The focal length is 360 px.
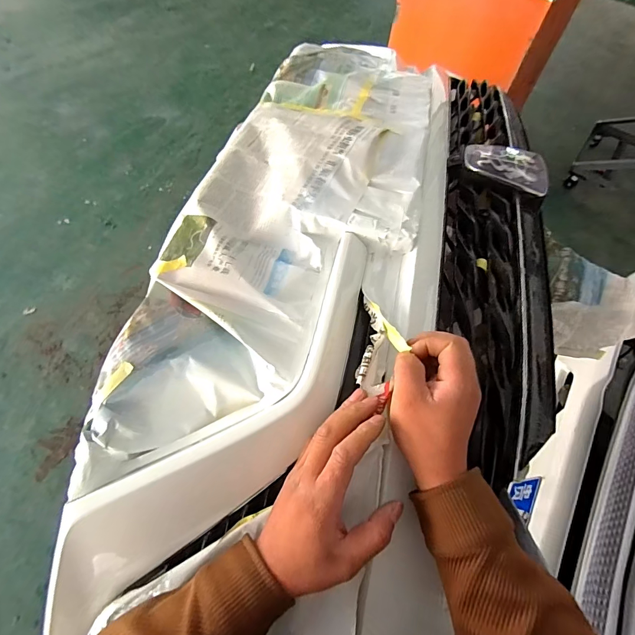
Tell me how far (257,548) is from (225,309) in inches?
9.38

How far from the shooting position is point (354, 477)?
371mm

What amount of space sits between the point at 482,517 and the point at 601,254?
90.63 inches

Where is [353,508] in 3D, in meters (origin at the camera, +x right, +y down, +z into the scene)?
(0.037, 0.196, 0.370)

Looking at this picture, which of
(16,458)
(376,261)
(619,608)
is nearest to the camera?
(376,261)

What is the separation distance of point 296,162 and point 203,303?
0.792 ft

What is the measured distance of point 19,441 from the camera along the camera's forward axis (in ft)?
4.911

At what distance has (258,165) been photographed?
53.8cm

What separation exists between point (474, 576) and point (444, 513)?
0.049 meters

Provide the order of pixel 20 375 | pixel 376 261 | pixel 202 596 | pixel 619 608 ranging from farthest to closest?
pixel 20 375 > pixel 619 608 > pixel 376 261 > pixel 202 596

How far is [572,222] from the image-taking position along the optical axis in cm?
213.9

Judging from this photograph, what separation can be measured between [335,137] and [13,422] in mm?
1743

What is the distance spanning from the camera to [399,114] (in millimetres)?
601

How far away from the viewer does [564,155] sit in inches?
84.91

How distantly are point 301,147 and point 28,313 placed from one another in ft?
5.896

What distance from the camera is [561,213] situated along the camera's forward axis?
218.0cm

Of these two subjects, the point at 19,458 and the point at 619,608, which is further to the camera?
the point at 19,458

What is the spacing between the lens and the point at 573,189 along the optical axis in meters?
2.131

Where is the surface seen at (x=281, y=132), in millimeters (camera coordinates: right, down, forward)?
(-54, -282, 550)

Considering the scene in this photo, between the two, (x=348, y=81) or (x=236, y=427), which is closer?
(x=236, y=427)

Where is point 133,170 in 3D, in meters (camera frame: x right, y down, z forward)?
(-1.129, -0.905, 2.218)

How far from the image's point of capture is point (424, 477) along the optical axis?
32.5 centimetres

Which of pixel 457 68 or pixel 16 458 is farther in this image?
pixel 457 68
